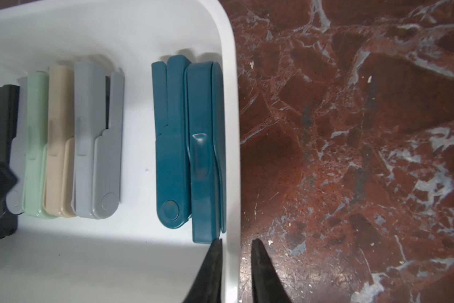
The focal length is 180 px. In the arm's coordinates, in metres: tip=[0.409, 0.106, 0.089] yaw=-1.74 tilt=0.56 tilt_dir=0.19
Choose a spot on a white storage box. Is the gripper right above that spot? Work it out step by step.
White storage box: pixel (115, 259)
Going straight down, the gripper lands at: (238, 242)
Offset right in the picture ≈ -0.150 m
Offset up in the picture ≈ -0.061 m
Picture right, in the arm's axes = (cos(yaw), sin(yaw)) = (cos(-1.74), sin(-1.74)) = (-0.168, -0.986)
Picture up, in the arm's axes = (-sin(yaw), cos(yaw)) = (0.986, -0.168)
Move = offset right · picture right + offset up · picture up = -0.150 · (-0.168, -0.986) + (-0.061) · (0.986, -0.168) = (-0.035, 0.158) m
Target = tip + move = (0.409, 0.106) + (-0.035, 0.158) = (0.374, 0.264) m
Distance to move = √((-0.035)² + 0.158²) = 0.162 m
Lined up (within 0.02 m)? 0.162 ≥ 0.02, so no
